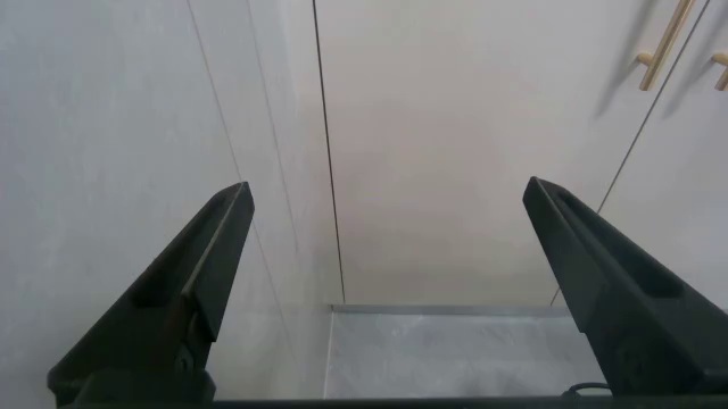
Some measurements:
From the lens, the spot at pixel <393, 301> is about 27.8 inches away.
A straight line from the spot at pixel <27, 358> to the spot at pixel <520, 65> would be 17.8 inches long.
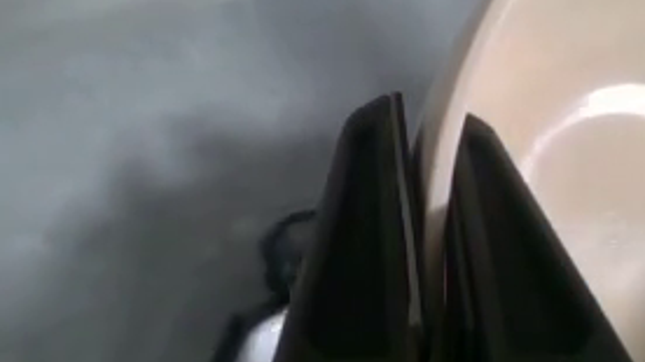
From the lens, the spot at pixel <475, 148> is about 3.8 inches away.
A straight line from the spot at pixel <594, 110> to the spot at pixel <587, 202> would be 0.8 inches long.
